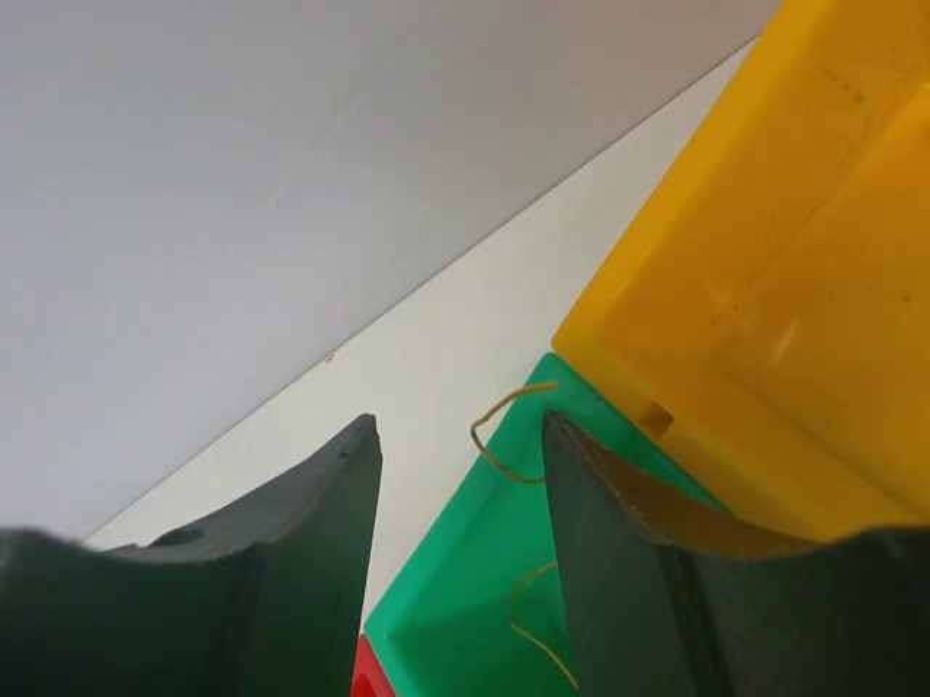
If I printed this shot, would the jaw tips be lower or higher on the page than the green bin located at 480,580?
The jaw tips are higher in the shot.

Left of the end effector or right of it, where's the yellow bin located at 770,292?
Right for the yellow bin located at 770,292.

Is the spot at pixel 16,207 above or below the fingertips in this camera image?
In the camera image, the spot at pixel 16,207 is above the fingertips.

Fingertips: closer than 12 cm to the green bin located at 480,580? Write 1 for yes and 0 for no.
1

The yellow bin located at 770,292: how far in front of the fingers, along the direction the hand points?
That'd be 4.6 cm.

